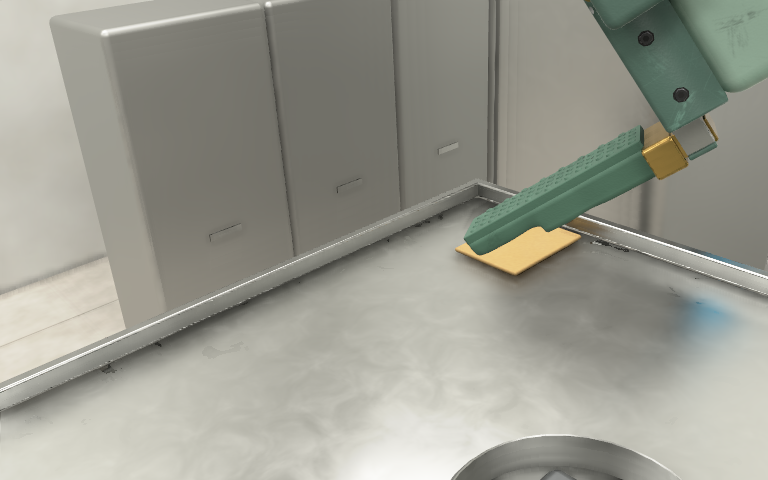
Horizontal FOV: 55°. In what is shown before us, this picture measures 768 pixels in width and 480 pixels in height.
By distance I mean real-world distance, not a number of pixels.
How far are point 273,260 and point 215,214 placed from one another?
0.863ft

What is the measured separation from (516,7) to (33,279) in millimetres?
2361

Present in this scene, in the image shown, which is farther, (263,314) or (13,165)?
(13,165)

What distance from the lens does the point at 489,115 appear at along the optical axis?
8.793 ft

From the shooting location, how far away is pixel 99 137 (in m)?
1.890

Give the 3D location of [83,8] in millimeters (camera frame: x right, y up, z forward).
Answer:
(-1162, 895, 2827)

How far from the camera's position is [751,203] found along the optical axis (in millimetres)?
1795

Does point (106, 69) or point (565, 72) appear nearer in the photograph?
point (565, 72)

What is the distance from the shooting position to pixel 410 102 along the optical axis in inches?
93.63

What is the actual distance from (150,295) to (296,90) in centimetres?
69.9

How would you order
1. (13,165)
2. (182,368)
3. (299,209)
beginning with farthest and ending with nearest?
1. (13,165)
2. (299,209)
3. (182,368)

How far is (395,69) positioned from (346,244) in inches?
47.53

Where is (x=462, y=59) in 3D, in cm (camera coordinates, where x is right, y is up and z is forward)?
(26.7, 61.3, 248.3)

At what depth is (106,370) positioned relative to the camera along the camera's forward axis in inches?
38.94

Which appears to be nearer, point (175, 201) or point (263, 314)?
point (263, 314)

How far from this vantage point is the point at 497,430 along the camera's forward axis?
0.843 m

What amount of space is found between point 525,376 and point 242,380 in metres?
0.365

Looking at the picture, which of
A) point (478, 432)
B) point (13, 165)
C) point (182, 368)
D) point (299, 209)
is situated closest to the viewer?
point (478, 432)

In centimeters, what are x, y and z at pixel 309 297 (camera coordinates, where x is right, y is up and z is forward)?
(-11.5, -8.9, 113.3)

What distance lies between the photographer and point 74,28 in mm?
1767

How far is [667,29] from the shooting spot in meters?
0.219

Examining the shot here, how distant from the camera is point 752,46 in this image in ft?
0.699

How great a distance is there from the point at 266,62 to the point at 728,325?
1.381 metres
